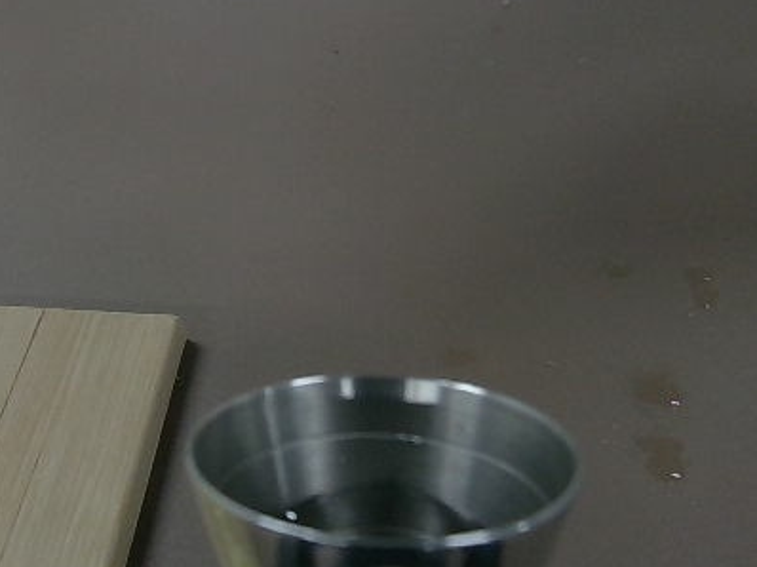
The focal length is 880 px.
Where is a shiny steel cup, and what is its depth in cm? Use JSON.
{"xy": [383, 514], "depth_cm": 13.0}
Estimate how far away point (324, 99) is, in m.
0.51
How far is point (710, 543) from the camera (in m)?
0.32
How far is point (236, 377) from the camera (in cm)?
38.7
